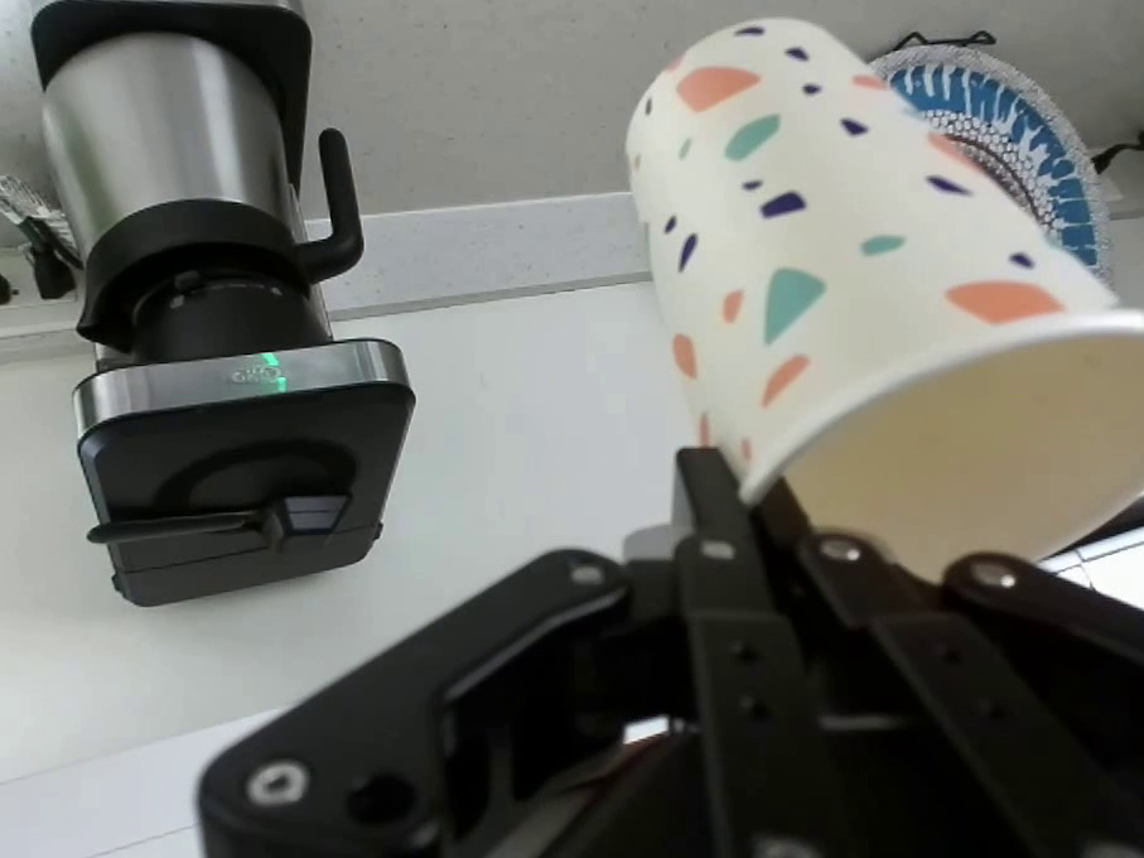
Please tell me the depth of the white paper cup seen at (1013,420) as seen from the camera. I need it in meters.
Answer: 0.185
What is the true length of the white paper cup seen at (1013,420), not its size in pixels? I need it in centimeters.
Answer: 13.2
